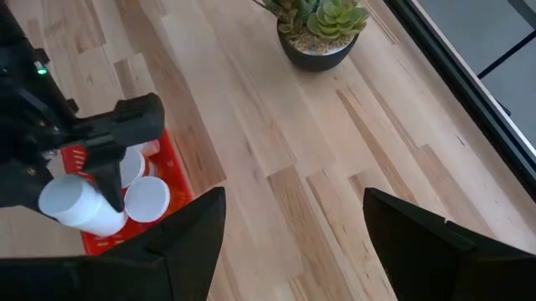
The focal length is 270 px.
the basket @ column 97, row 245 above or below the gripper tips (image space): Below.
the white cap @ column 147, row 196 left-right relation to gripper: Left.
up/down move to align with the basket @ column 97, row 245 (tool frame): 131 mm down.
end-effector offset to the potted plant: 45 mm right, 83 mm up, 248 mm forward.
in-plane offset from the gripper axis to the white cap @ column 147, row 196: 133 mm left, 79 mm down.
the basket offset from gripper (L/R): 188 mm left.
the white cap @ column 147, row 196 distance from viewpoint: 267 mm.
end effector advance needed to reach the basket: 127 mm.
